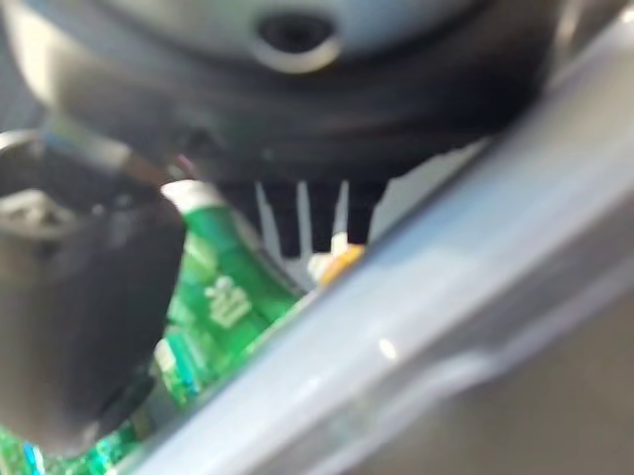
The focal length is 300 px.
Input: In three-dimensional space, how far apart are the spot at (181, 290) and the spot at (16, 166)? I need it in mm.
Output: 49 mm
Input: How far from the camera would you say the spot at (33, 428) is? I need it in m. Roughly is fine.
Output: 0.07 m
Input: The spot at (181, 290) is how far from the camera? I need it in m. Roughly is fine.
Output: 0.09 m
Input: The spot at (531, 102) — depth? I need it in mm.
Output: 56 mm
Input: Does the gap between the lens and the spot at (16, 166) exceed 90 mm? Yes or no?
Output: no
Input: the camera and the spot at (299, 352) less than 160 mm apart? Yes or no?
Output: yes
